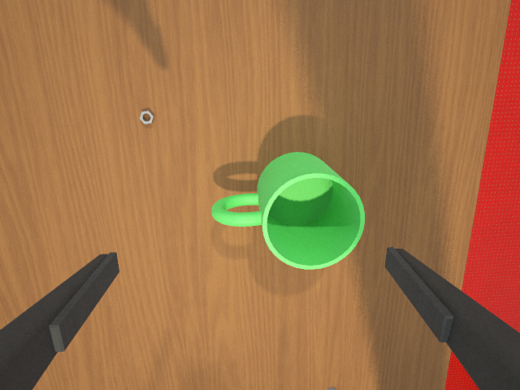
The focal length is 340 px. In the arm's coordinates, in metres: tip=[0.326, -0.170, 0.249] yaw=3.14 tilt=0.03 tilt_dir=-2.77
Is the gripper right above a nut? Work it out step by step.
Nut: pixel (143, 118)
Where the gripper would land: (245, 160)
Gap right in the picture ≈ -0.081 m
Gap up in the picture ≈ 0.037 m
Picture right, in the arm's axes = (cos(yaw), sin(yaw)) = (cos(3.14), sin(3.14)) = (-1.000, 0.002)
Picture up, in the arm's axes = (-sin(yaw), cos(yaw)) = (-0.002, -1.000)
Move = gap right × picture right + gap up × picture up = -0.081 × (-1.000, 0.002) + 0.037 × (-0.002, -1.000) = (0.081, -0.037) m
New position = tip + move = (0.326, -0.170) + (0.081, -0.037) = (0.407, -0.207) m
Distance to move = √(0.081² + (-0.037)²) = 0.089 m
Lined up (within 0.02 m)? 0.089 ≥ 0.02, so no
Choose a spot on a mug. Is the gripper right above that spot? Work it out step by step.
Mug: pixel (301, 212)
Where the gripper would land: (245, 160)
Gap right in the picture ≈ 0.048 m
Gap up in the picture ≈ -0.047 m
Picture right, in the arm's axes = (cos(yaw), sin(yaw)) = (cos(3.14), sin(3.14)) = (-1.000, 0.002)
Picture up, in the arm's axes = (-sin(yaw), cos(yaw)) = (-0.002, -1.000)
Move = gap right × picture right + gap up × picture up = 0.048 × (-1.000, 0.002) + (-0.047) × (-0.002, -1.000) = (-0.048, 0.047) m
New position = tip + move = (0.326, -0.170) + (-0.048, 0.047) = (0.278, -0.123) m
Distance to move = √((-0.048)² + 0.047²) = 0.067 m
Lined up (within 0.02 m)? 0.067 ≥ 0.02, so no
